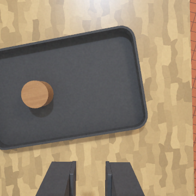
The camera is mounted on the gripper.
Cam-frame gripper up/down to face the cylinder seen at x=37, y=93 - up
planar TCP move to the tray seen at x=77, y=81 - 0.018 m to the left / 0.058 m up
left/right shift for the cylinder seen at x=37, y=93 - 0.065 m to the left
